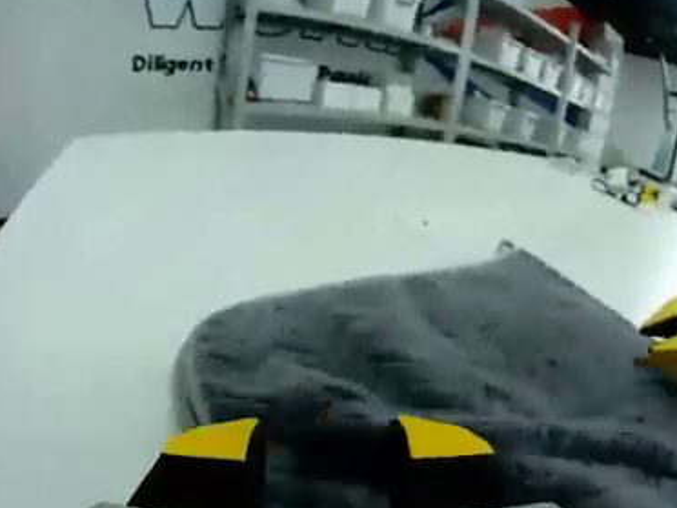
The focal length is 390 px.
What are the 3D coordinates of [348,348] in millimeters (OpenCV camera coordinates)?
(6, 54, 215)

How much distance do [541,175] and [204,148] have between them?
35.82 inches

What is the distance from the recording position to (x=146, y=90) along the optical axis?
6.805 ft

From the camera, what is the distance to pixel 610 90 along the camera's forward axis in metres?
3.880

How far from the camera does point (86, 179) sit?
446mm

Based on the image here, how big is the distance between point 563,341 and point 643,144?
5.993 meters

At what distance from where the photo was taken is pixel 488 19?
2.998 metres

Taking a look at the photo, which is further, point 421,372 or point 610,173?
point 610,173

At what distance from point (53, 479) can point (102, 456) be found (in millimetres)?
29

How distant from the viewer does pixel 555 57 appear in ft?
11.247

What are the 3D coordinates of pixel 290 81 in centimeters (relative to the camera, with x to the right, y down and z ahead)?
(-28.4, -104.6, 216.2)

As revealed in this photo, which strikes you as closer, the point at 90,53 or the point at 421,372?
the point at 421,372

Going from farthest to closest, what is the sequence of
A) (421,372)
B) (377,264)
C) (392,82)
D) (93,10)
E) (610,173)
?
1. (392,82)
2. (93,10)
3. (610,173)
4. (377,264)
5. (421,372)

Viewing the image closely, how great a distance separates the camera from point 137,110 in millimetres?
2104

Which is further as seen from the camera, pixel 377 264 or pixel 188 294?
pixel 377 264

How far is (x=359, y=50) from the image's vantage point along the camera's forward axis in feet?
8.675

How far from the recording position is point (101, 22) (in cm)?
170.6

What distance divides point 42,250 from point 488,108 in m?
3.270

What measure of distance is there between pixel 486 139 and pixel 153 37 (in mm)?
2833

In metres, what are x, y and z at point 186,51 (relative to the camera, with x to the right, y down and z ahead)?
(-0.958, -1.293, 2.088)

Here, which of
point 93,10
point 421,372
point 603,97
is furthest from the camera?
point 603,97

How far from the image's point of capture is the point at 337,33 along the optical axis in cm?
250.1

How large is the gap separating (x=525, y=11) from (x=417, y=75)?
44.33 inches
